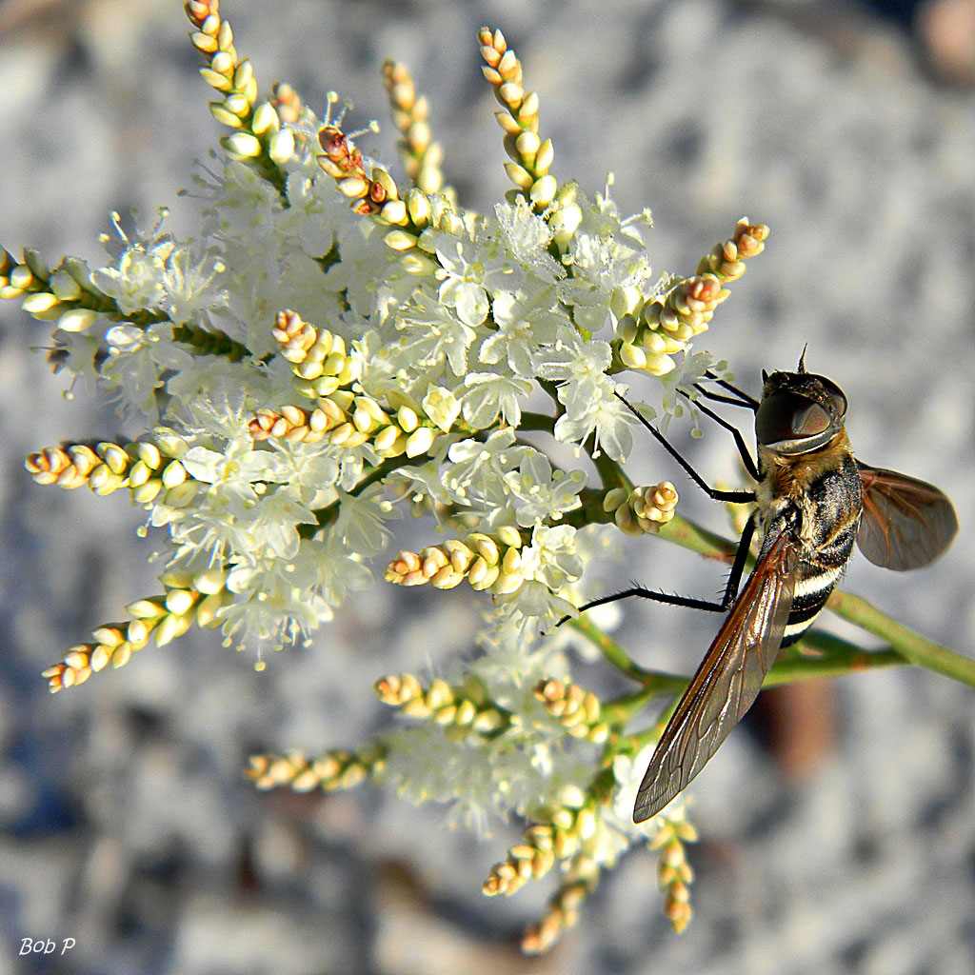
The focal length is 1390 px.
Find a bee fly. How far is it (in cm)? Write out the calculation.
Position in the image: (787, 555)
Edges: (640, 820), (843, 395)
Apparent size = sqrt((843 - 640)^2 + (820 - 395)^2) = 471 px
True size: about 1.6 cm
Distance from the camera = focal length * true size / apparent size = 1390 * 1.6 / 471 = 4.7 cm
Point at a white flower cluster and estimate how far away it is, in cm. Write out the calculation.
Position in the image: (380, 419)
Edges: (199, 4), (649, 835)
Apparent size = sqrt((649 - 199)^2 + (835 - 4)^2) = 945 px
True size: about 3.1 cm
Distance from the camera = focal length * true size / apparent size = 1390 * 3.1 / 945 = 4.6 cm
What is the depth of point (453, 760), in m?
0.06
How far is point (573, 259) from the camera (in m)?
0.04
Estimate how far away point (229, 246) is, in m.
0.05
